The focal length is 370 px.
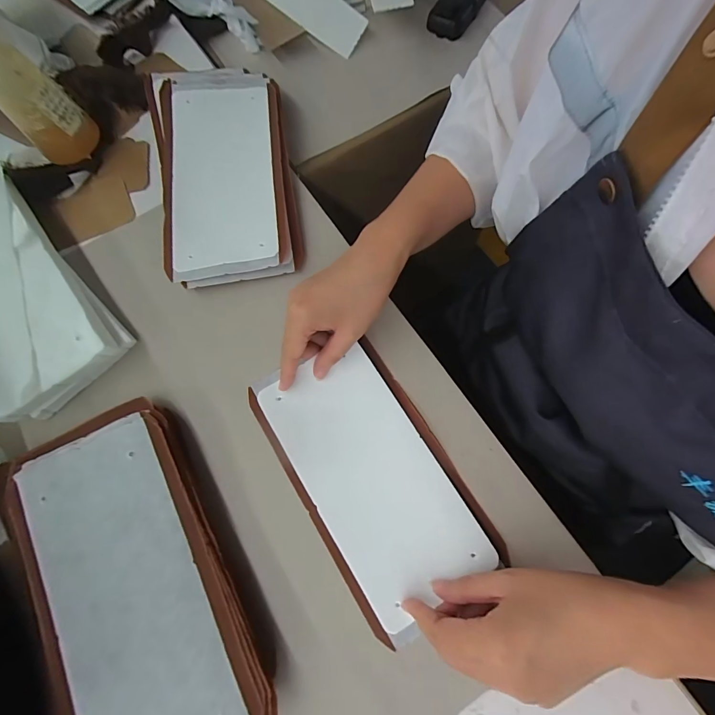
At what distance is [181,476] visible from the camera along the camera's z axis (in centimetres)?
31.9

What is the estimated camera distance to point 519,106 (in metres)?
0.299

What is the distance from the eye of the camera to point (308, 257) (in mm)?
395

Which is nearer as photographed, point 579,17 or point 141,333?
point 579,17

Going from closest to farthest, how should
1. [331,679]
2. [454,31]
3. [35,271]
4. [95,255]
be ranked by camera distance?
[331,679], [35,271], [95,255], [454,31]

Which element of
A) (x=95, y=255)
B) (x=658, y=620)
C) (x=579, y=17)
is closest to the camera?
(x=579, y=17)

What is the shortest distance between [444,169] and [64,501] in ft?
1.401

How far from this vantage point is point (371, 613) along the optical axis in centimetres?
30.9

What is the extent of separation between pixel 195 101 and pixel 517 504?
542mm

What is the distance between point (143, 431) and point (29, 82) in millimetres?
355

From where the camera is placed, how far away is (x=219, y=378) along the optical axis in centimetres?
38.0

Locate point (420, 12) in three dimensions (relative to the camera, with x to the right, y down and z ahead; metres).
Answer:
(0.086, -0.471, 0.507)

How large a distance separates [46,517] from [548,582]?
15.09 inches

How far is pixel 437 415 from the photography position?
0.346m

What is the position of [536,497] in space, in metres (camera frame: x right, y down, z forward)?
(0.154, 0.121, 0.321)

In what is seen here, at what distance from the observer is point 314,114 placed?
49.5 cm

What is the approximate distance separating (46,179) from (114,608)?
436 millimetres

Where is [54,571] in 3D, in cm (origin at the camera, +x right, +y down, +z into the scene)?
(-23.3, 16.4, 28.9)

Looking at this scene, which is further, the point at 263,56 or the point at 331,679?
the point at 263,56

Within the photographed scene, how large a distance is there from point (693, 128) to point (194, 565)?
16.27 inches

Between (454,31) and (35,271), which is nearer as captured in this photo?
(35,271)

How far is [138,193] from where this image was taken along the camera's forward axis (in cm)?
42.2

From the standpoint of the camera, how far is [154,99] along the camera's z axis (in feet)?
1.466
